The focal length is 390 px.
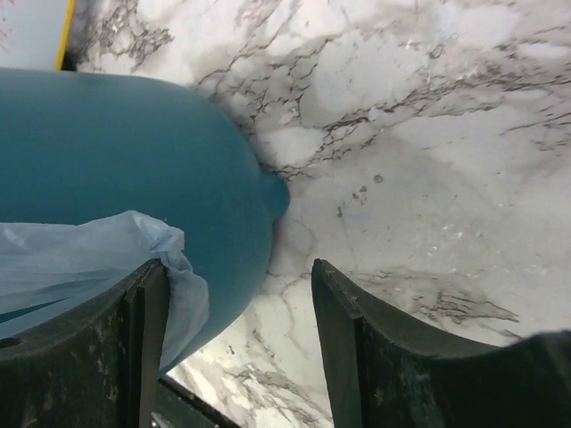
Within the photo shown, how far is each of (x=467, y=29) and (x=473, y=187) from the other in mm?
75

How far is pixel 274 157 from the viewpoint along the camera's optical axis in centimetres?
27.7

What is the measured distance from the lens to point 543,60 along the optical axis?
0.565 ft

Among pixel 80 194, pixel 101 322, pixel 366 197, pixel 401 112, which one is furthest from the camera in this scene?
pixel 366 197

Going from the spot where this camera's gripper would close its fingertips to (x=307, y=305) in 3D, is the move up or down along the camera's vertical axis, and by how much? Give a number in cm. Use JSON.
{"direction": "down", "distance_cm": 4.9}

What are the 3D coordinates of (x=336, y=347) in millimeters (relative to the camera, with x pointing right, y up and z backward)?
(14, -36, -105)

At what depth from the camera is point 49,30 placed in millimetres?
365

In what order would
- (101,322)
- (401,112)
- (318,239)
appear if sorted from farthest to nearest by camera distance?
(318,239) → (401,112) → (101,322)

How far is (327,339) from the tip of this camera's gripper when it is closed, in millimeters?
47

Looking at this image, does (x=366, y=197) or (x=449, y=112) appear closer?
(x=449, y=112)

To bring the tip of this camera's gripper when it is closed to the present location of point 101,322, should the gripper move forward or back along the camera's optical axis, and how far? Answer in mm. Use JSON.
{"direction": "back", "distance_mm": 67}

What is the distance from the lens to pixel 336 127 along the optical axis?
0.241 m

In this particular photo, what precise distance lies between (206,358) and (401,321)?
0.361 metres

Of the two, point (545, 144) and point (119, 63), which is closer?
point (545, 144)

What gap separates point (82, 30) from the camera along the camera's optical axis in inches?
15.52

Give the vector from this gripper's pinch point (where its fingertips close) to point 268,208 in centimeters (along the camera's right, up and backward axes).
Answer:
(0.5, 2.4, -11.1)

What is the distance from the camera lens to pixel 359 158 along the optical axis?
9.31 inches

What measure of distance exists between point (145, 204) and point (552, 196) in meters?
0.187

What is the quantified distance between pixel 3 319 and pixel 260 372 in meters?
0.257

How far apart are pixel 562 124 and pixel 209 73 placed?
8.90 inches

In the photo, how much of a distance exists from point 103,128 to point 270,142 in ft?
0.403

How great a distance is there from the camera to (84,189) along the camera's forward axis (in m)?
0.161

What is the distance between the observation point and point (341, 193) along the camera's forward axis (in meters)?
0.251

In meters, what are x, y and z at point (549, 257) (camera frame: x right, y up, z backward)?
(0.123, -0.020, -0.190)

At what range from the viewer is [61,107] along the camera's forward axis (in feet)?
0.570

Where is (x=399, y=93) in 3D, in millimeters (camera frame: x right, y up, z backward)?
(60, 65, -212)
